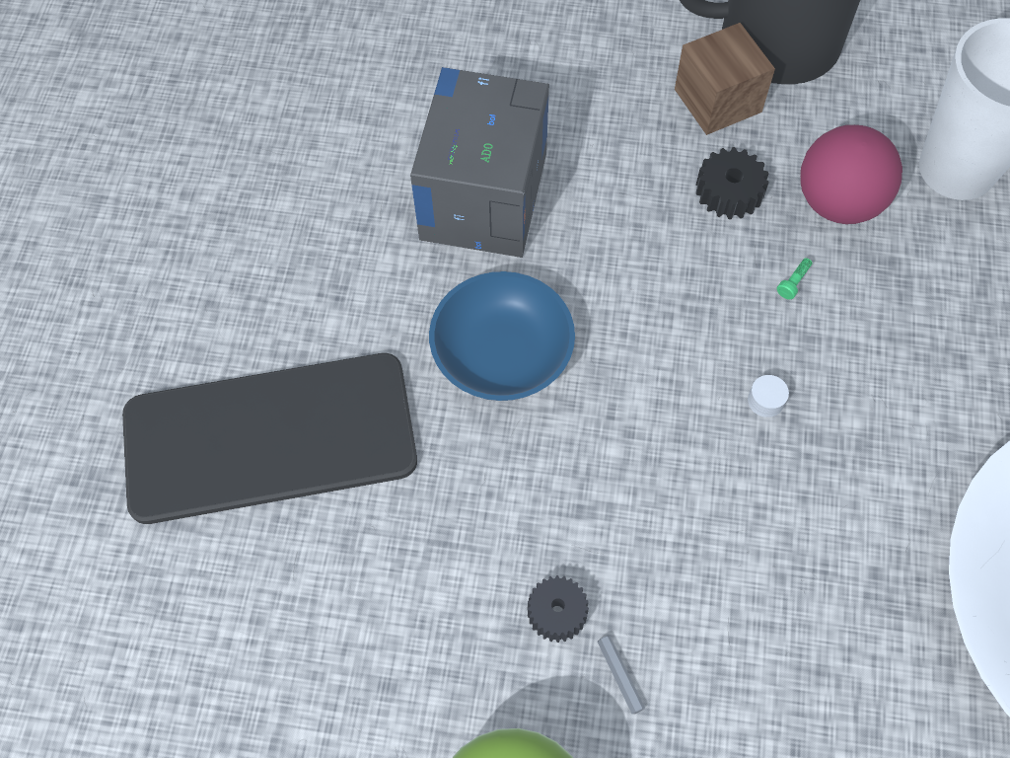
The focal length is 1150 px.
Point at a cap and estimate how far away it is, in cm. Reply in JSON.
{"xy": [767, 396], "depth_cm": 62.2}
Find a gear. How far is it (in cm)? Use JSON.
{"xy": [732, 183], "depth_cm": 67.9}
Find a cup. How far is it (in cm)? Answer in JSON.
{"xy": [971, 117], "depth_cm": 62.4}
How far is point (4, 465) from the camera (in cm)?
62.1
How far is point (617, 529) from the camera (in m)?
0.60
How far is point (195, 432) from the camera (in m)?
0.62
